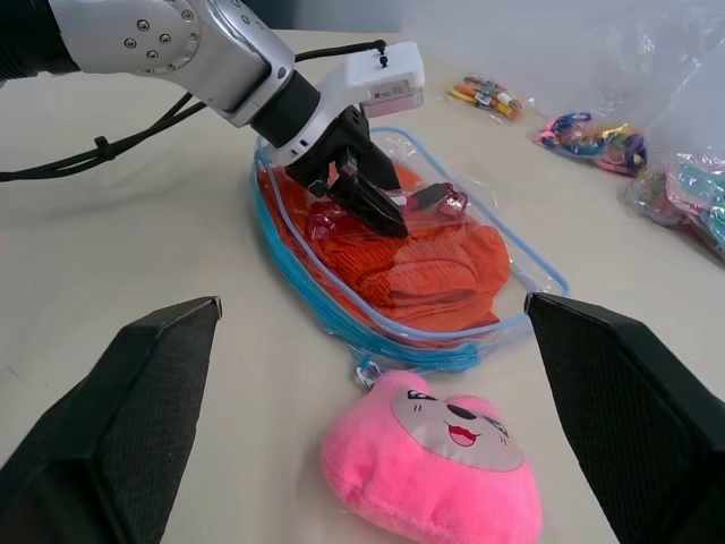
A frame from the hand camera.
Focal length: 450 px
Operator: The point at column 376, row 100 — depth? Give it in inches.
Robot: about 11.0 inches
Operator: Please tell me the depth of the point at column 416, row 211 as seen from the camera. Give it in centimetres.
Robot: about 36.0 centimetres
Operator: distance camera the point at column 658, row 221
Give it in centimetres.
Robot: about 51.6 centimetres
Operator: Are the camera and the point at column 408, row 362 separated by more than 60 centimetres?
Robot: no
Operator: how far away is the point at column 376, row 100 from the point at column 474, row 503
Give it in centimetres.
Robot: about 22.9 centimetres
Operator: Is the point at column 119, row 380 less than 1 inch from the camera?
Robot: no
